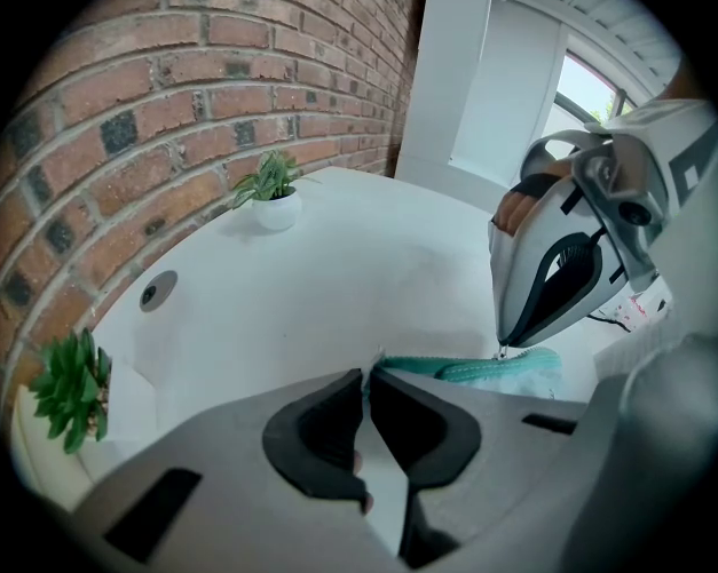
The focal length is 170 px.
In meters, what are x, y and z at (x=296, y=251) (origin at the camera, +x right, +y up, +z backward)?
(-0.070, 0.040, -0.184)

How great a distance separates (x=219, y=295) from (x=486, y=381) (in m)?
0.23

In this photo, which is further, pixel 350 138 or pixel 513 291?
pixel 350 138

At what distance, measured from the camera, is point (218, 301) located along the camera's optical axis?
5.27 inches

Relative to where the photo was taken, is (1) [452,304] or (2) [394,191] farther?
(2) [394,191]

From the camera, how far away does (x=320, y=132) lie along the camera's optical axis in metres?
0.34

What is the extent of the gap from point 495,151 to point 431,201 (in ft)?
3.40

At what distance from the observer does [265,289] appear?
5.82 inches

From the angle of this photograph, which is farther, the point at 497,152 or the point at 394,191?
the point at 497,152

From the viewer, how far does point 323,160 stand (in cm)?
40.3

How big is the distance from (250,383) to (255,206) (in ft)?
0.59

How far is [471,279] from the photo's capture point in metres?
0.18

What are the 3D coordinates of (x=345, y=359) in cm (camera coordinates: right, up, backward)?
(-1.0, -5.2, -11.6)

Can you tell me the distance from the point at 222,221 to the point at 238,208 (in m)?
0.04

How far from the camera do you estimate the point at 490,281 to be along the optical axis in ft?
0.59

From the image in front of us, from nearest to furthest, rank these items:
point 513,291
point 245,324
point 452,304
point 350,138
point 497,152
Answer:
point 513,291
point 245,324
point 452,304
point 350,138
point 497,152

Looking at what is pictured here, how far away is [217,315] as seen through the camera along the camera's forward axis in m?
0.12

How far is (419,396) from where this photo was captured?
70 mm

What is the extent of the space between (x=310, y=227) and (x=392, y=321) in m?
0.16

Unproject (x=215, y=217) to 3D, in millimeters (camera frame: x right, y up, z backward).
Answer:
(-237, 113, -227)

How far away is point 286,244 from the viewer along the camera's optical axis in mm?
191

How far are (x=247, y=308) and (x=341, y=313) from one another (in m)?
0.08

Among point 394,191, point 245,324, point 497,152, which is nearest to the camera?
point 245,324
